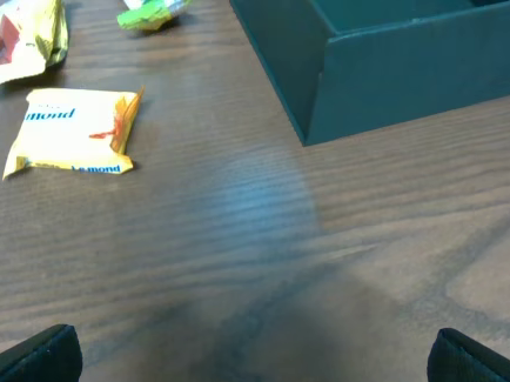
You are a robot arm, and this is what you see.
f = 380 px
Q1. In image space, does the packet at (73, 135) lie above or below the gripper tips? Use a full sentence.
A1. In the image, the packet at (73, 135) is above the gripper tips.

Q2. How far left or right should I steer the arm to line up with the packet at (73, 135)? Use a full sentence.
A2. The lateral shift required before the jaws line up with the packet at (73, 135) is 10.0 cm left.

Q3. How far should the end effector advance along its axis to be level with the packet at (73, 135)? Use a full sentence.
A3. Along the tool axis, the packet at (73, 135) sits beyond the tool tip by 14.1 cm.

